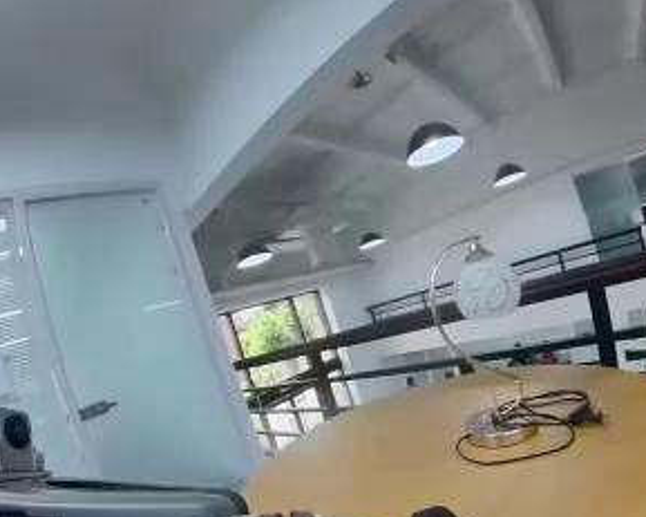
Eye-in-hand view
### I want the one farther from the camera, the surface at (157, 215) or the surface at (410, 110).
the surface at (410, 110)

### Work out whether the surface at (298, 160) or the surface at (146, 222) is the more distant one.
the surface at (298, 160)

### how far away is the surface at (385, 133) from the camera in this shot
17.0 ft

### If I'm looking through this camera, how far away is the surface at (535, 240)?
19.2 ft

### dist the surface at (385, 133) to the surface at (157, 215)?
12.8 ft

